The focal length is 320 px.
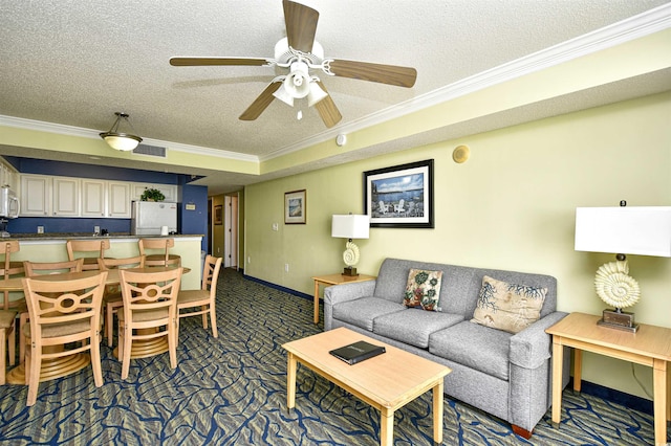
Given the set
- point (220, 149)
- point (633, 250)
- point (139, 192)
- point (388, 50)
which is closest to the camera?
point (633, 250)

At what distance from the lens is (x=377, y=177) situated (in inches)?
157

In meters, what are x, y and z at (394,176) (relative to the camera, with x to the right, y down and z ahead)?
(0.70, -0.55, 3.81)

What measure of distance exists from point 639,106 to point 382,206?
7.92 feet

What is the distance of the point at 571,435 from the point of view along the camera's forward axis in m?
1.94

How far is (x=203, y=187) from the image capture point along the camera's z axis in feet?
23.5

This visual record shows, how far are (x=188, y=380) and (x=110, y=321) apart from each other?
133 centimetres

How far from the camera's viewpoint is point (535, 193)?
8.87 ft

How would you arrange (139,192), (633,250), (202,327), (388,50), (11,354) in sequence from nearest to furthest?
(633,250)
(388,50)
(11,354)
(202,327)
(139,192)

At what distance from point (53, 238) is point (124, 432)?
3.04 metres

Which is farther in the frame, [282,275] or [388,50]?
[282,275]

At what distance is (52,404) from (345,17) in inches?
125

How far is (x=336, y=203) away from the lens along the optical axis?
4.70 meters

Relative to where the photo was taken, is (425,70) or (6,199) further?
(6,199)

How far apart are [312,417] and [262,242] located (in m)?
4.73

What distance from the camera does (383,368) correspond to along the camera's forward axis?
1.88m

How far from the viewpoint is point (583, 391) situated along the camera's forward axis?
244cm

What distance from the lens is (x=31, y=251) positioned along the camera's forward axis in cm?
374

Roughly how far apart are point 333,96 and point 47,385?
10.9 ft

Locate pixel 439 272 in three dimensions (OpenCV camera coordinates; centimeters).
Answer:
(101, 48, 311)

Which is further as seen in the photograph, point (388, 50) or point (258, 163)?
point (258, 163)

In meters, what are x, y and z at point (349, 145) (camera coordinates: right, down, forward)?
(0.17, -0.93, 3.82)

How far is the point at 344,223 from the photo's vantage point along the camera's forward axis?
3.91 m
